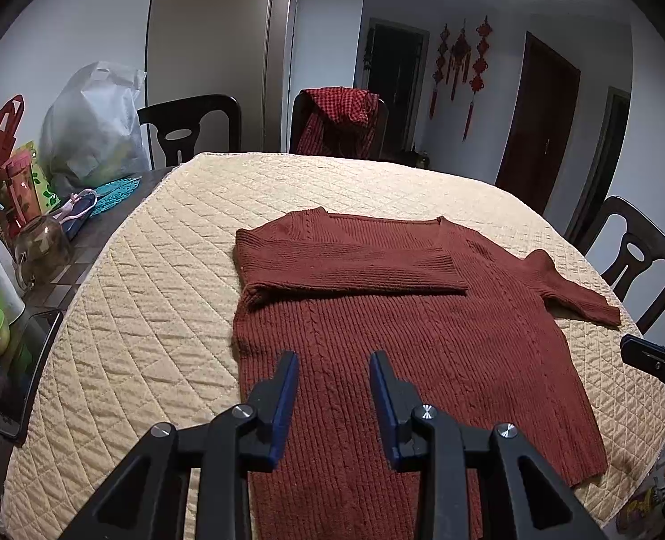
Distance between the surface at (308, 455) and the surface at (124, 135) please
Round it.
Roughly 77 centimeters
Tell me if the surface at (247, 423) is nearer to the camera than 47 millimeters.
No
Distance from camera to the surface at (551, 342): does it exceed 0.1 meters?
Yes
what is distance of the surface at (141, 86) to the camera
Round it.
Roughly 75 centimeters
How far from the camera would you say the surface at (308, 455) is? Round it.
Roughly 14 centimeters
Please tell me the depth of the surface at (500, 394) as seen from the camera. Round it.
Roughly 17 centimeters
